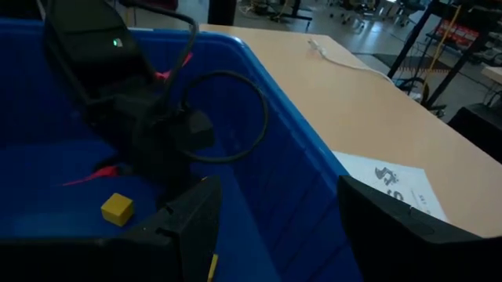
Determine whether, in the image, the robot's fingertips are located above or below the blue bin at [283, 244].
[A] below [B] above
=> [B]
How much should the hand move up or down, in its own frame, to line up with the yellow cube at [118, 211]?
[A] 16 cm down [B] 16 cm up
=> [A]
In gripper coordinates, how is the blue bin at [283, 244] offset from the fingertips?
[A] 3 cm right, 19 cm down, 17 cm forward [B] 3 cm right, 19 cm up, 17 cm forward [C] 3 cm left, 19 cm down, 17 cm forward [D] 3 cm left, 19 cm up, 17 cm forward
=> [A]
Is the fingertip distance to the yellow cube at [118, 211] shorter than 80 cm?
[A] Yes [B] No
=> [A]
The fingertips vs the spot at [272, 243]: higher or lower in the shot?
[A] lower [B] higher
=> [B]
